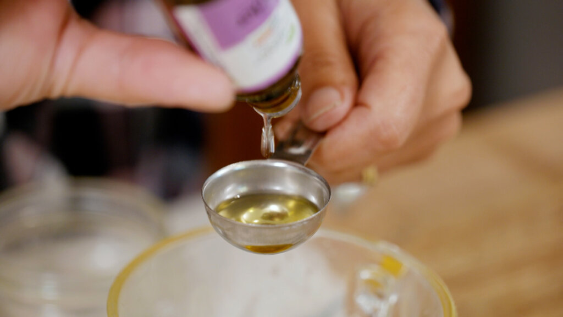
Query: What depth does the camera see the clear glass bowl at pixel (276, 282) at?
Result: 33.1 cm.
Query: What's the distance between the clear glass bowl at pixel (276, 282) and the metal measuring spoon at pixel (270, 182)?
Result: 3.9 cm.
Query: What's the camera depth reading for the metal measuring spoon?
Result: 31.9 cm.
